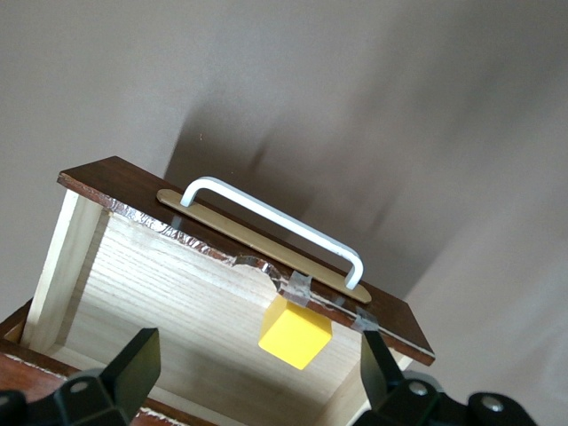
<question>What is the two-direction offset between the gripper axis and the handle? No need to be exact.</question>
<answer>To center the handle on the tool axis, the gripper moves 5 cm left and 7 cm up.</answer>
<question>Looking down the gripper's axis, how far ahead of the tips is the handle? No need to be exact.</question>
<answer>In the gripper's forward direction, the gap from the tips to the handle measures 12 cm.</answer>
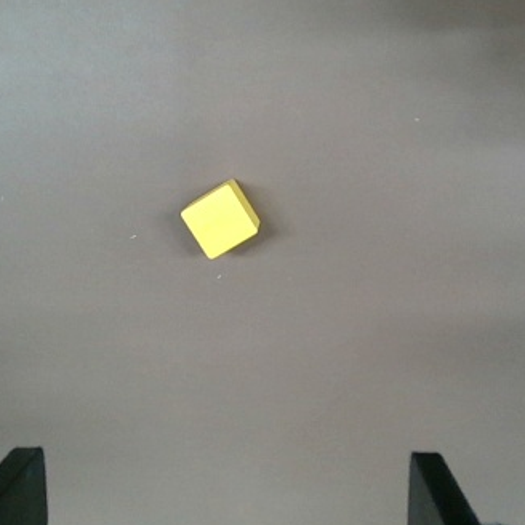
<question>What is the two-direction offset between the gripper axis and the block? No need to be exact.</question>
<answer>To center the block on the tool axis, the gripper moves 3 cm left and 4 cm up.</answer>
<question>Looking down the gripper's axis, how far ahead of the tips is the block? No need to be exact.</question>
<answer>In the gripper's forward direction, the gap from the tips to the block measures 37 cm.</answer>
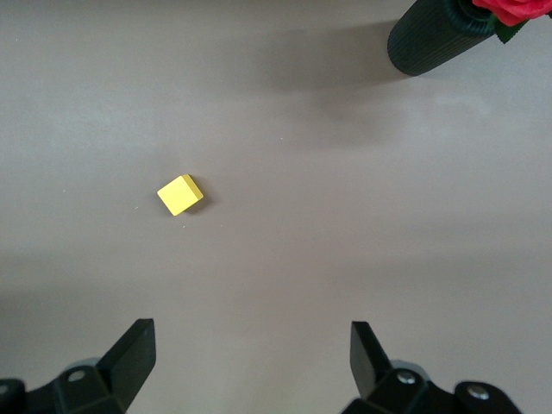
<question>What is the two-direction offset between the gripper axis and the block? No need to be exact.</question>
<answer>To center the block on the tool axis, the gripper moves 14 cm left and 4 cm up.</answer>
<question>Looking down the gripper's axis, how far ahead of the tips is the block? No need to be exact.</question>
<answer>In the gripper's forward direction, the gap from the tips to the block measures 38 cm.</answer>
